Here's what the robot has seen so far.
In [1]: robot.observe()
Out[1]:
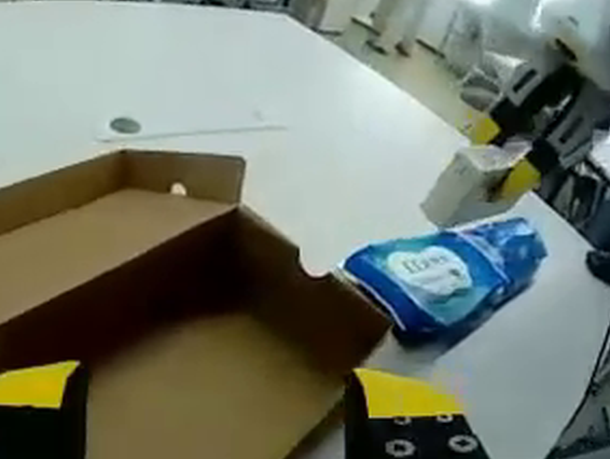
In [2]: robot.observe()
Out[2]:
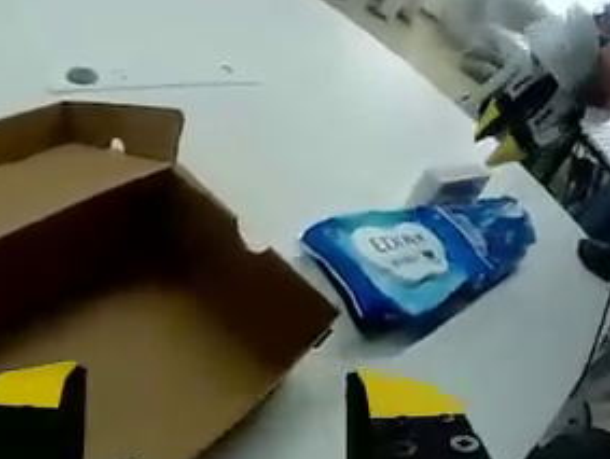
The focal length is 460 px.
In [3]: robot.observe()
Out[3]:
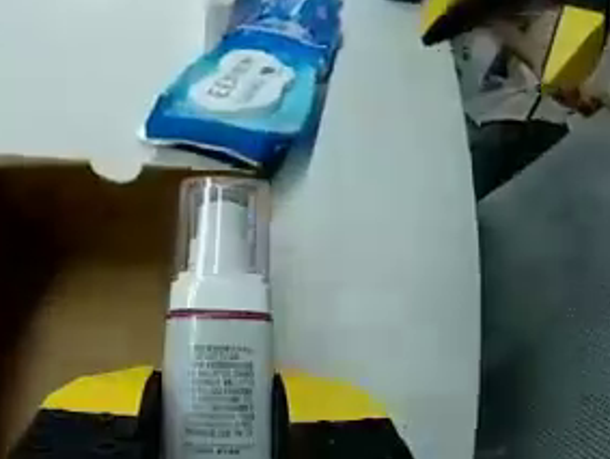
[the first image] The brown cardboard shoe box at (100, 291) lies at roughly 26.6 cm from the camera.
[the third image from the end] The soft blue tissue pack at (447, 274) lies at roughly 46.2 cm from the camera.
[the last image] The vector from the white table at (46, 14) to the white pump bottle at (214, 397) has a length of 53.6 cm.
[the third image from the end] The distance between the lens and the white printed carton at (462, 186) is 31.9 cm.
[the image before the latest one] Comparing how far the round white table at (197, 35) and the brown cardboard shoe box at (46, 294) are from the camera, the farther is the round white table.
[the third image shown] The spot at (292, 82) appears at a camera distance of 37.9 cm.
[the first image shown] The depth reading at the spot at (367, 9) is 400.8 cm.
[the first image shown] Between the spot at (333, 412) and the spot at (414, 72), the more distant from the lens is the spot at (414, 72).
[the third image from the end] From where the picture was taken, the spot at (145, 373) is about 30.7 cm away.
